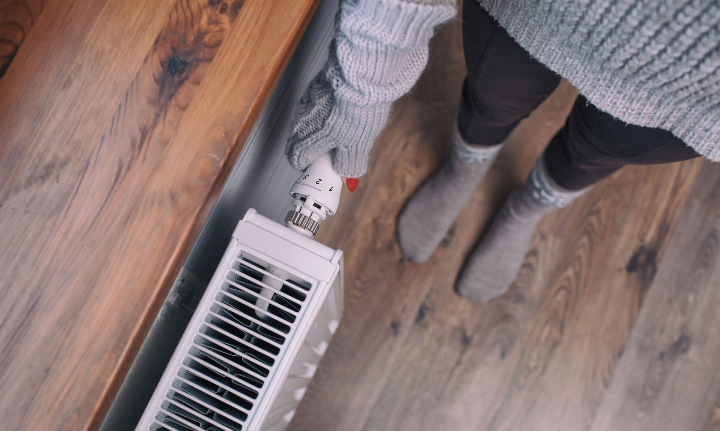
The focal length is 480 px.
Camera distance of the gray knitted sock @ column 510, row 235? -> 0.762 meters
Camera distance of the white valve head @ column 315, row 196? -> 0.448 meters
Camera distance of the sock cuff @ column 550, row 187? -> 0.640 meters
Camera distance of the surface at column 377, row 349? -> 0.764 meters
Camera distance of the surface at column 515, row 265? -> 0.788 meters
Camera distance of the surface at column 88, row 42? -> 0.405 meters
